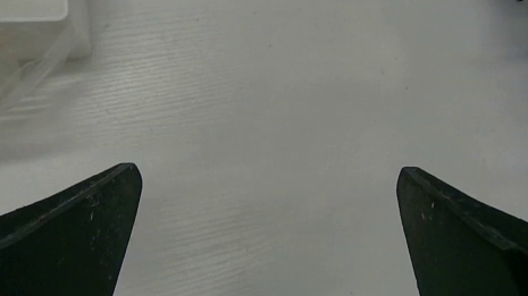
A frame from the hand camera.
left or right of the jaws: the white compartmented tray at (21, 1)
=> Easy: left.
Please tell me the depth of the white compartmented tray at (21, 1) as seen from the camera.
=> Looks like 27.4 cm.
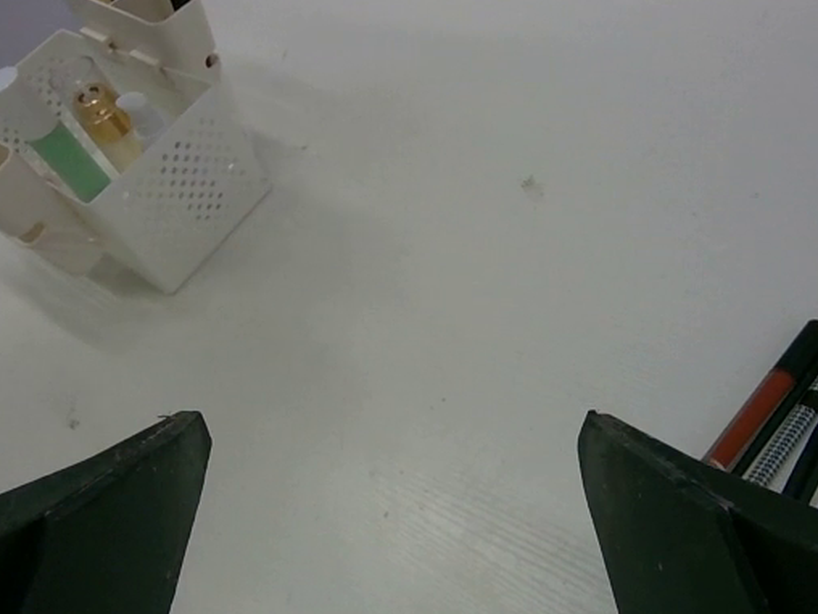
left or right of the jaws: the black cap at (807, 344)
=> Easy: right.
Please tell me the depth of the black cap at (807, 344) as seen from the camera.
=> Looks like 33.1 cm.
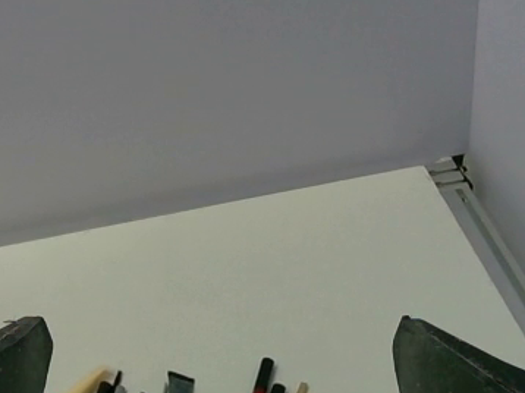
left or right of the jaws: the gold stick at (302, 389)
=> Easy: right.
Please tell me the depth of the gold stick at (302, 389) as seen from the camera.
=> Looks like 55.0 cm.
